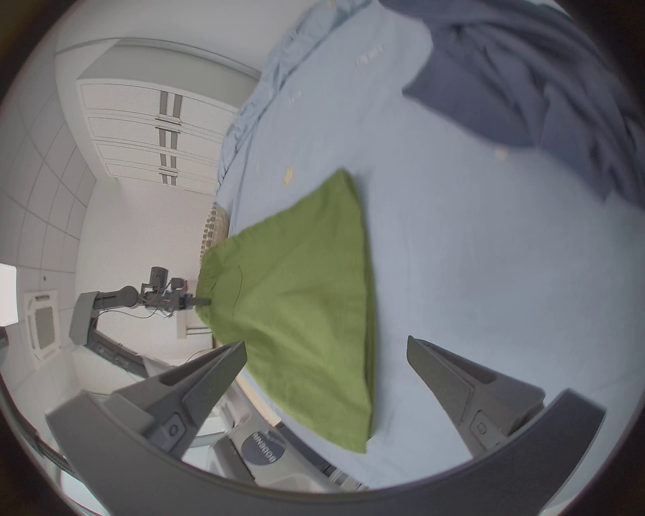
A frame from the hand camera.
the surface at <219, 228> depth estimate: 54.2 centimetres
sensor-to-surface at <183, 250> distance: 279.5 centimetres
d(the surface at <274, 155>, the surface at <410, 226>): 35.7 centimetres
